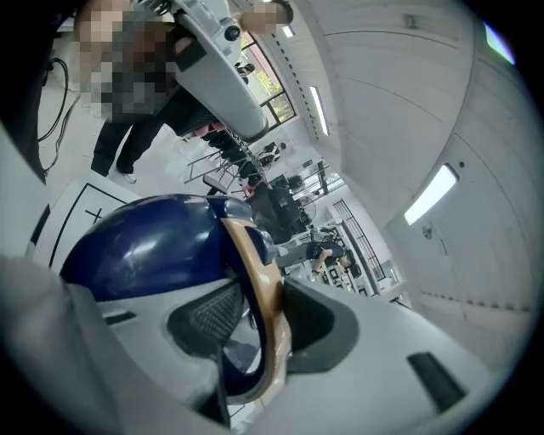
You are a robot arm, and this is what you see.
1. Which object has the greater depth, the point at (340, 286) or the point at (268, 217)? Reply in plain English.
The point at (340, 286) is the more distant one.
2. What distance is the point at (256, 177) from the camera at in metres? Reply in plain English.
I'd estimate 1.93 meters.
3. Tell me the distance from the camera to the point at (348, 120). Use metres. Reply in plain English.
Roughly 1.88 meters.
